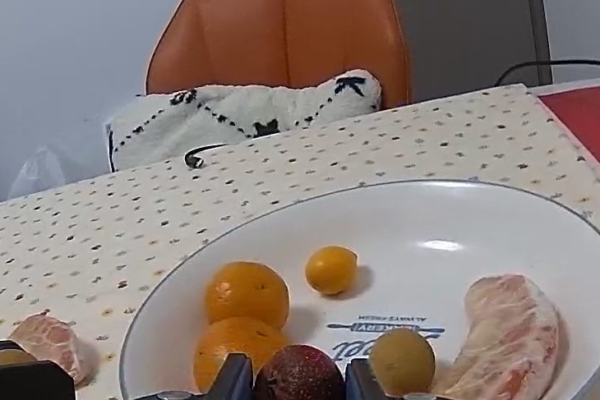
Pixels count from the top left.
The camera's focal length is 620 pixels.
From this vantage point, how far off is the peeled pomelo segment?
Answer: ~8.3 inches
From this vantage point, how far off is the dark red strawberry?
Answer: ~4.9 inches
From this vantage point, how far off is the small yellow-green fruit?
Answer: ~8.8 inches
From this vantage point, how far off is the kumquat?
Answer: ~11.9 inches
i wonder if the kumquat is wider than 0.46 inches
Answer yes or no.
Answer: yes
